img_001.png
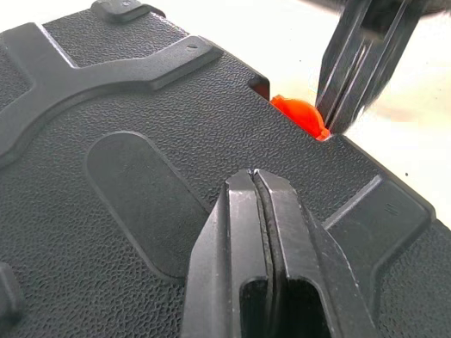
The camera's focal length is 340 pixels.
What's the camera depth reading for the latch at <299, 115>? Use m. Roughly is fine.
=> approximately 0.14 m
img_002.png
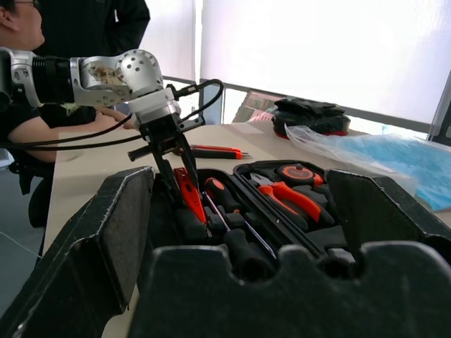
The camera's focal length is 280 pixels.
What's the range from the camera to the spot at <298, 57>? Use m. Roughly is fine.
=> approximately 1.05 m
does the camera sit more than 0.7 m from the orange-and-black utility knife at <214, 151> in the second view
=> no
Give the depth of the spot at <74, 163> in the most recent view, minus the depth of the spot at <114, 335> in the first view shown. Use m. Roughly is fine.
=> 0.38 m
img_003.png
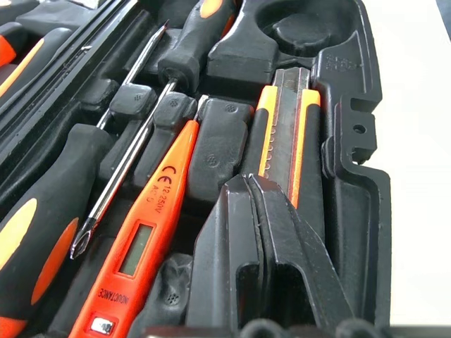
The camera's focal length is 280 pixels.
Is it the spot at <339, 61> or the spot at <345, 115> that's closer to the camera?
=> the spot at <345, 115>
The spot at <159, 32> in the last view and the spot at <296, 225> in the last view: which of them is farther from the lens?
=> the spot at <159, 32> in the last view
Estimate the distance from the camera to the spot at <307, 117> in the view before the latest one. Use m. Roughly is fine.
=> approximately 0.68 m
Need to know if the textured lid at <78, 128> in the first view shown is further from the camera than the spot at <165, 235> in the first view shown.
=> yes
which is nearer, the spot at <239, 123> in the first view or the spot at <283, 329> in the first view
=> the spot at <283, 329> in the first view
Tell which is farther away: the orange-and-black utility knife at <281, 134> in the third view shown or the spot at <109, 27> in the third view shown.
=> the spot at <109, 27> in the third view shown
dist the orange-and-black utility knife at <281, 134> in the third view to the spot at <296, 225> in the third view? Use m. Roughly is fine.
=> approximately 0.05 m
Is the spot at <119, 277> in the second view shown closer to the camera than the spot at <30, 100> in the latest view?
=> yes
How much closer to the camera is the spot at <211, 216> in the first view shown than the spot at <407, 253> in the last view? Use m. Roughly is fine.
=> 0.04 m
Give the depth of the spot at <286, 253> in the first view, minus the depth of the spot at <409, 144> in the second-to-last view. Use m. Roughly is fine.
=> -0.53 m
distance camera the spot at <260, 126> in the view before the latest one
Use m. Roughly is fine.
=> approximately 0.79 m
